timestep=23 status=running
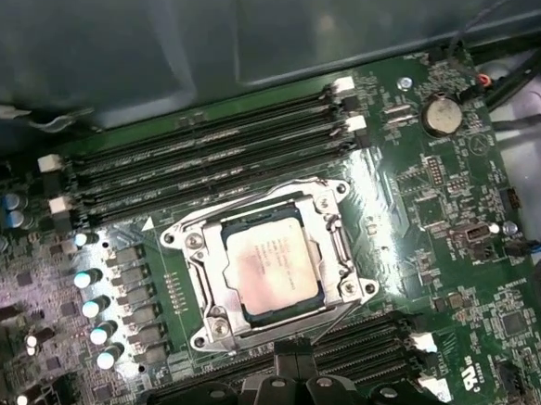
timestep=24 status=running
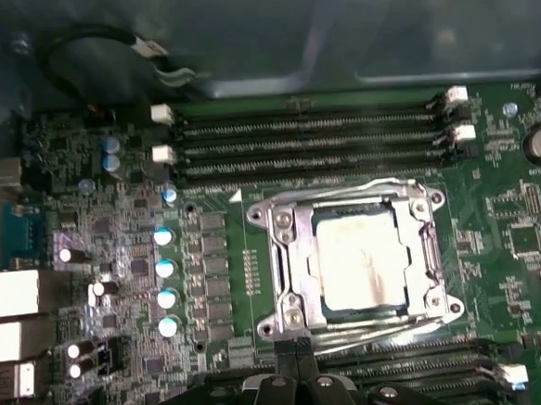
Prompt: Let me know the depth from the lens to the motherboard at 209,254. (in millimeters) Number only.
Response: 176

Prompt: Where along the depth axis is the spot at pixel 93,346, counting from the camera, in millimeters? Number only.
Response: 161

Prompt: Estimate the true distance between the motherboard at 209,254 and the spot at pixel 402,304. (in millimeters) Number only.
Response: 96

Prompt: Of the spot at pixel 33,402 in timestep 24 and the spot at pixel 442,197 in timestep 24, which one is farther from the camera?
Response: spot at pixel 442,197 in timestep 24

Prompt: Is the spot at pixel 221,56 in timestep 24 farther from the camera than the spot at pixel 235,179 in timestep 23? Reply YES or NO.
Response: NO

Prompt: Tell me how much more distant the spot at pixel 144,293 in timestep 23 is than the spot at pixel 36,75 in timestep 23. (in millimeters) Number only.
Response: 50

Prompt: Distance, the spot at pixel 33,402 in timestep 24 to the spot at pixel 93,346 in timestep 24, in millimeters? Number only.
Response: 29

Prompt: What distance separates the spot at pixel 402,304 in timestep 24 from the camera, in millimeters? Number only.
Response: 174

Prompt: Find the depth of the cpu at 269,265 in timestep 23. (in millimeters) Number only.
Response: 185

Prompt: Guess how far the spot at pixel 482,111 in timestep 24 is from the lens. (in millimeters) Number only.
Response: 204

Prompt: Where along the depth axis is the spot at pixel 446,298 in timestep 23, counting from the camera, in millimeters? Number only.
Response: 201

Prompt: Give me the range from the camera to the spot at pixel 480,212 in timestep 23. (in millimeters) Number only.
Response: 206

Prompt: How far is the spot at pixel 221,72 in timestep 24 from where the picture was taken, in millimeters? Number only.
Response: 179

